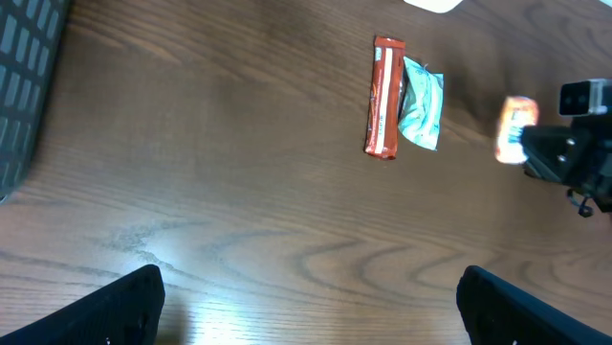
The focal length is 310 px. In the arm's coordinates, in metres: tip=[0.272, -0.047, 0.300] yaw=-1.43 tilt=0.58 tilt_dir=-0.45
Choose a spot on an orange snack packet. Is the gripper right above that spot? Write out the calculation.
Orange snack packet: pixel (389, 48)
Where the gripper would land: (222, 203)
Gap right in the picture ≈ 0.228 m
Gap up in the picture ≈ 0.220 m
Picture right, in the arm's axes = (cos(yaw), sin(yaw)) = (cos(-1.43), sin(-1.43)) = (0.140, -0.990)
Picture up, in the arm's axes = (-sin(yaw), cos(yaw)) = (0.990, 0.140)
Move = gap right · picture right + gap up · picture up = 0.228 · (0.140, -0.990) + 0.220 · (0.990, 0.140) = (0.250, -0.195) m
Target = tip + move = (0.272, -0.047) + (0.250, -0.195) = (0.522, -0.242) m
Distance to move = √(0.250² + (-0.195)²) = 0.317 m
Lined up (within 0.02 m)? 0.317 ≥ 0.02, so no
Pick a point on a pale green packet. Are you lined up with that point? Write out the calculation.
Pale green packet: pixel (422, 105)
Where the gripper would land: (222, 203)
Gap right in the picture ≈ 0.273 m
Gap up in the picture ≈ 0.138 m
Picture right, in the arm's axes = (cos(yaw), sin(yaw)) = (cos(-1.43), sin(-1.43)) = (0.140, -0.990)
Picture up, in the arm's axes = (-sin(yaw), cos(yaw)) = (0.990, 0.140)
Move = gap right · picture right + gap up · picture up = 0.273 · (0.140, -0.990) + 0.138 · (0.990, 0.140) = (0.175, -0.251) m
Target = tip + move = (0.272, -0.047) + (0.175, -0.251) = (0.447, -0.298) m
Distance to move = √(0.175² + (-0.251)²) = 0.306 m
Lined up (within 0.02 m)? 0.306 ≥ 0.02, so no
